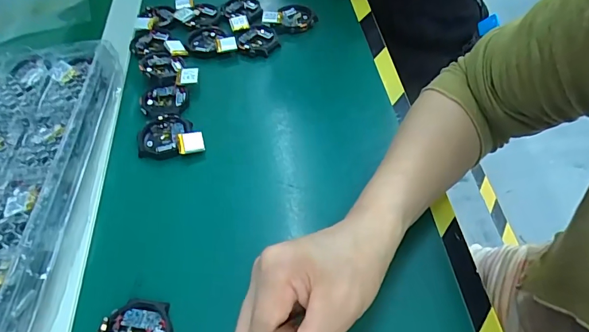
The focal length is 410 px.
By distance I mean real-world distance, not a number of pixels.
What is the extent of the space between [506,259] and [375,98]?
0.270m

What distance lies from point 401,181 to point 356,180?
0.098 m

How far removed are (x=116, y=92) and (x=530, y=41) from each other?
15.36 inches

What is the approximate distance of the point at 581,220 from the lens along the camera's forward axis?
291 millimetres

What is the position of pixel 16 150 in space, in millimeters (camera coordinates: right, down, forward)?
(-242, -13, 355)

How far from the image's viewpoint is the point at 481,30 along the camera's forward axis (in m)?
0.783

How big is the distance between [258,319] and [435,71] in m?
0.666

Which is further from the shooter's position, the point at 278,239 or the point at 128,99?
the point at 128,99

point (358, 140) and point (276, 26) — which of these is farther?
point (276, 26)

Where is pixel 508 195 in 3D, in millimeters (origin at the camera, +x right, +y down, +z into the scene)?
(598, 81, 1139)

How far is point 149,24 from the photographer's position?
0.495m

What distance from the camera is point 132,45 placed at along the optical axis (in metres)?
0.484

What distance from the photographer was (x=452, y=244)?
0.322 meters

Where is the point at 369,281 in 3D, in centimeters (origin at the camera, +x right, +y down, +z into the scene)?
(4.1, 6.3, 22.4)

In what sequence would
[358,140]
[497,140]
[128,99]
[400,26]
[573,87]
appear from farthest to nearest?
[400,26] > [128,99] > [358,140] > [497,140] > [573,87]

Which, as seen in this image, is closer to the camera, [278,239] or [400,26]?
[278,239]

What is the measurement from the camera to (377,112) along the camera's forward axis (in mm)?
420

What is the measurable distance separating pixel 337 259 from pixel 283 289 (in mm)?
34

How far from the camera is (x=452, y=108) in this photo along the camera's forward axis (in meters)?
0.329

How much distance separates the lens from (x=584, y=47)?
0.222 m

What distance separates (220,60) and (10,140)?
22.3cm

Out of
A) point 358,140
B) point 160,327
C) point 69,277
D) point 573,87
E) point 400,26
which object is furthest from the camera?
point 400,26

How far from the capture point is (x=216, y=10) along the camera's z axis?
1.719ft
